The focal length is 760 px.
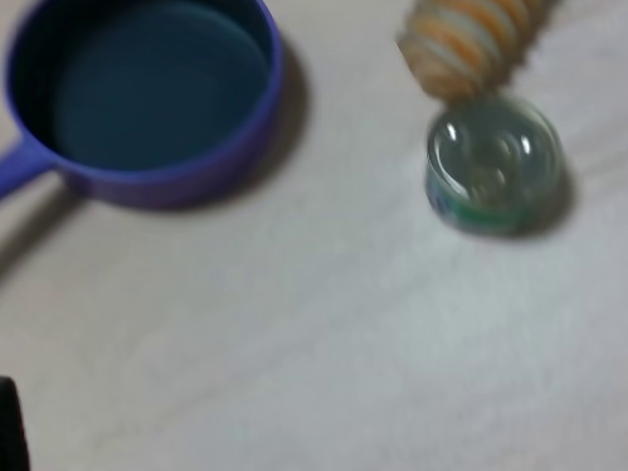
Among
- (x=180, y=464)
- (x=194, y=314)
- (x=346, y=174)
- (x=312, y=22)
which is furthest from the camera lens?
(x=312, y=22)

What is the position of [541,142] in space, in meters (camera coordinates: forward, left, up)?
(0.378, -0.112, 0.045)

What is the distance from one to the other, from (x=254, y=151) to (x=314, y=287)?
0.079 m

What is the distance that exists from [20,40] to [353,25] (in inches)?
7.30

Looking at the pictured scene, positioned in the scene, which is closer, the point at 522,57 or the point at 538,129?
the point at 538,129

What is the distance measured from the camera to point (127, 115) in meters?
0.421

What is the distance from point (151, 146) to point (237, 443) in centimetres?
16.5

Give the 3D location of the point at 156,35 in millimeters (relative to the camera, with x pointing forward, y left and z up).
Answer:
(445, 91, 116)

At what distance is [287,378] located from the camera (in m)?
0.362

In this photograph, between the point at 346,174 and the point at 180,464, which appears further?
the point at 346,174

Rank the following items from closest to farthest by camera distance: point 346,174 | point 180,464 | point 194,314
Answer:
1. point 180,464
2. point 194,314
3. point 346,174

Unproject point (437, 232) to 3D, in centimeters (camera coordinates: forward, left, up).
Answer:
(39.5, -6.4, 0.2)

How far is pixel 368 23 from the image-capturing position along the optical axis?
455mm

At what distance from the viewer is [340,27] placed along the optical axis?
454mm

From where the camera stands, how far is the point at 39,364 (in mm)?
363

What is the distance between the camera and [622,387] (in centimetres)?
36.2

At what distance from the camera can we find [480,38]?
0.407 meters

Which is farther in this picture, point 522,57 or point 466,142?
point 522,57

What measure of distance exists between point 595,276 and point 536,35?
0.153 m

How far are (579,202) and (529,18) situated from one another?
0.351 ft

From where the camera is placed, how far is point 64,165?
0.369m

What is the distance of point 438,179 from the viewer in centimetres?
37.3

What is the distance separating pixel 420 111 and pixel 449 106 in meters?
0.042
